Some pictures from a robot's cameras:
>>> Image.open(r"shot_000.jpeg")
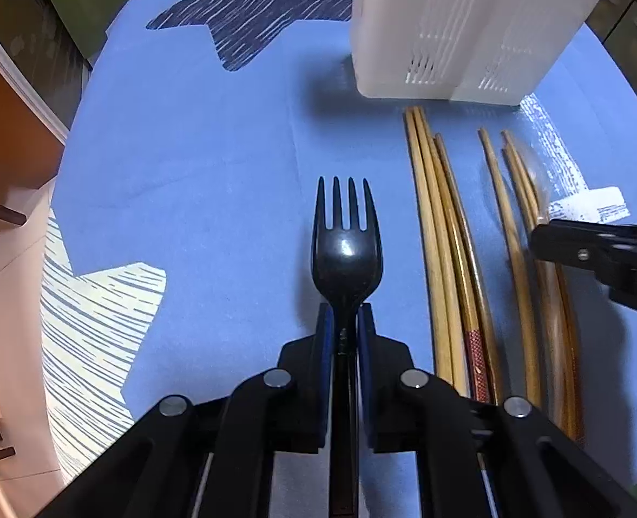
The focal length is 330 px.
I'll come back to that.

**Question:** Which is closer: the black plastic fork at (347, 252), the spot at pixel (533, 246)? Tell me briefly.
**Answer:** Pretty sure it's the black plastic fork at (347, 252).

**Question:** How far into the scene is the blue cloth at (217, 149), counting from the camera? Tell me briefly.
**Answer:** Roughly 197 mm from the viewpoint.

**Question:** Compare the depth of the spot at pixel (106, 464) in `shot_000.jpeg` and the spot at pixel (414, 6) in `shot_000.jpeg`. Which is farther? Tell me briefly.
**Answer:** Probably the spot at pixel (414, 6) in `shot_000.jpeg`.

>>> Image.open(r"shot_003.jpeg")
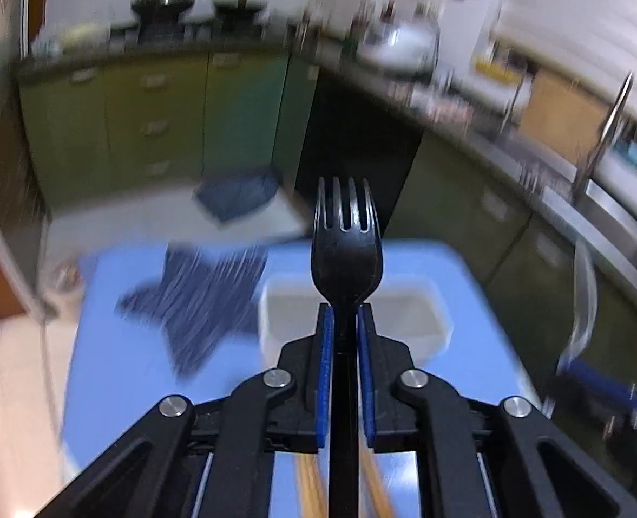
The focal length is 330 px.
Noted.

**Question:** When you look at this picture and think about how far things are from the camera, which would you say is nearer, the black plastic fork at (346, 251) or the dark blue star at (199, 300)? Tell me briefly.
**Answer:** The black plastic fork.

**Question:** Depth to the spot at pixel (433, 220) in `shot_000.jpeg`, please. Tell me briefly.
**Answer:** That's 179 mm.

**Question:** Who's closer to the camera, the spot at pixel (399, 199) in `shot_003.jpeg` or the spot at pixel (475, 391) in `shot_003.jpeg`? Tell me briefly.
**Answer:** It looks like the spot at pixel (475, 391) in `shot_003.jpeg` is nearer.

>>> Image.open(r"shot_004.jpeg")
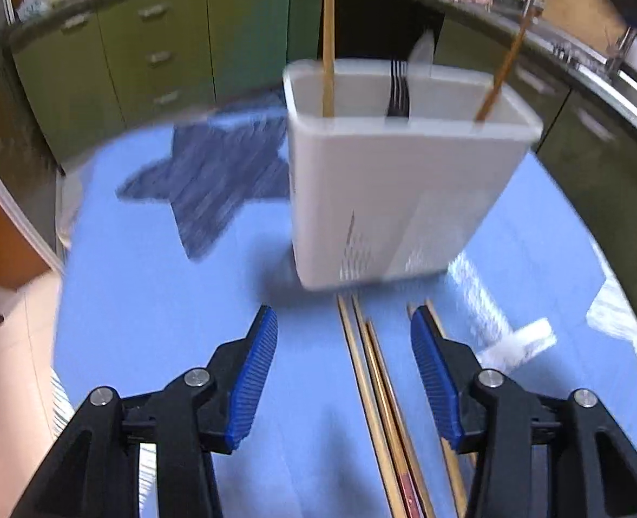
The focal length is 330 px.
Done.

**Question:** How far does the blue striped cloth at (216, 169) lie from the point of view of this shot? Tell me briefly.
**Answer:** Close to 343 mm.

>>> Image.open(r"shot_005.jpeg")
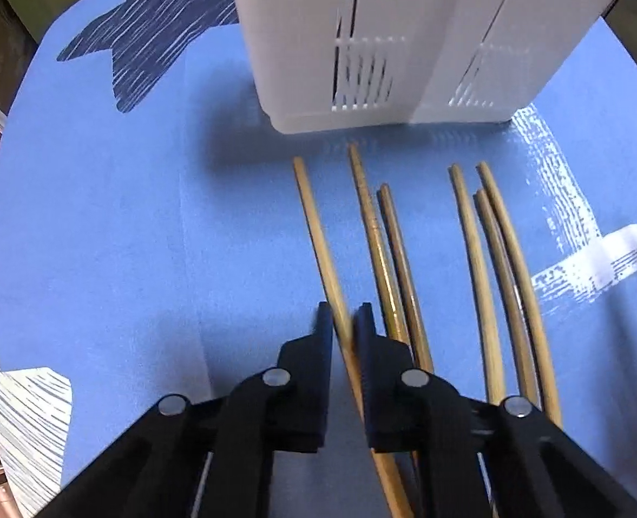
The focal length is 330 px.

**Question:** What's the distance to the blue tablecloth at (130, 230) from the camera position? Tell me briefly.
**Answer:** Looks like 144 mm.

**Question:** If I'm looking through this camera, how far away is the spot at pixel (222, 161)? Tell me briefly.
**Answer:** The depth is 151 mm.

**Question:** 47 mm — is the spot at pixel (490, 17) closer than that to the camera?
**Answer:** No.

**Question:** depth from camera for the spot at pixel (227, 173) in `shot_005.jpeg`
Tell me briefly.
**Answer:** Approximately 149 mm.

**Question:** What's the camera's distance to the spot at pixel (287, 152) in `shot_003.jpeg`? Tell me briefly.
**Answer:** It's 1659 mm away.

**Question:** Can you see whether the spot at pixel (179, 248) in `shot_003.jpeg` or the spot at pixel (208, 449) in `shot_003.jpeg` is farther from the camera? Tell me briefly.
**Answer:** The spot at pixel (179, 248) in `shot_003.jpeg` is deeper.

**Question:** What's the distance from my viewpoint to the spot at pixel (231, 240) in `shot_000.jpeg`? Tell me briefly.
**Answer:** Close to 181 mm.

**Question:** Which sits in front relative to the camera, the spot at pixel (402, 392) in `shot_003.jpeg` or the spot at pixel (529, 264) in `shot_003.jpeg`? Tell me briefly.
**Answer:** The spot at pixel (402, 392) in `shot_003.jpeg`, it seems.

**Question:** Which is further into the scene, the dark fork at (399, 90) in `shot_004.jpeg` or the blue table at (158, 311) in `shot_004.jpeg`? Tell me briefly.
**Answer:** I think the blue table.

